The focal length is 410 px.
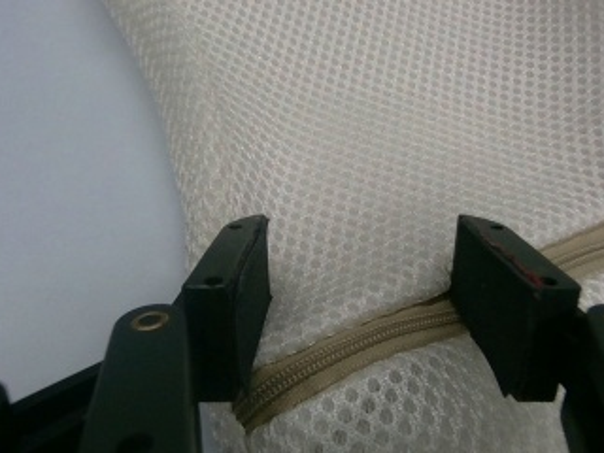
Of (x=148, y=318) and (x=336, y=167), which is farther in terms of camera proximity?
(x=336, y=167)

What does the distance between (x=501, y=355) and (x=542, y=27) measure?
0.463ft

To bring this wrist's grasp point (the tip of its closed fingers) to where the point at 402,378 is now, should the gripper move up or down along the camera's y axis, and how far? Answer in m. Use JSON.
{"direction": "down", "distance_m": 0.024}

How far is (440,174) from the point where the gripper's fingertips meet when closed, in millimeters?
37

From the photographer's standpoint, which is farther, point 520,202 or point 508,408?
point 520,202

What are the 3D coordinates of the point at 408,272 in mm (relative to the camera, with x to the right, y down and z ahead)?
(26, 11, 98)

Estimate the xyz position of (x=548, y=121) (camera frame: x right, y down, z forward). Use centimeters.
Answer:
(8.4, -3.6, 13.4)

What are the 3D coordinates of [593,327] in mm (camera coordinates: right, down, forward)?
(46, 16, 62)

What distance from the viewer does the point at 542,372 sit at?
0.069 m

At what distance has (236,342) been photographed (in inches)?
2.85

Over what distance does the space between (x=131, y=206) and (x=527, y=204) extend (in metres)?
0.117

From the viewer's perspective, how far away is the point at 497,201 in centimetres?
11.4

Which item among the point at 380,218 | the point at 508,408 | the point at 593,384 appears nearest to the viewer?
the point at 593,384

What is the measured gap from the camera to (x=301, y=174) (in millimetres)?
121

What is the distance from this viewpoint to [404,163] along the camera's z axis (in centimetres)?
12.5

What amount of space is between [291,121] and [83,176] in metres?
0.069

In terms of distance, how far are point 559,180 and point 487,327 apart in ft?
0.212

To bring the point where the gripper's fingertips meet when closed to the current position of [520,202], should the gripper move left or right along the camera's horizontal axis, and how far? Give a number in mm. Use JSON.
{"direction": "right", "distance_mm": 46}

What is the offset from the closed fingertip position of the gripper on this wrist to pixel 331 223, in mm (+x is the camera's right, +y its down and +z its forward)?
(-8, -8, -3)

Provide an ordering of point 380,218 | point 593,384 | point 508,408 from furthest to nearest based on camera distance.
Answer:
point 380,218
point 508,408
point 593,384

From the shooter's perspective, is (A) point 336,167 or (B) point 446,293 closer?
(B) point 446,293

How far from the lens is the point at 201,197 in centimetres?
10.9

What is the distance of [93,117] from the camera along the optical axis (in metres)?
0.146

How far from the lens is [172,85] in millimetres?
133

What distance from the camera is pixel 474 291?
85 millimetres

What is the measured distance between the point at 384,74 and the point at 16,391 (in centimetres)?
14.6
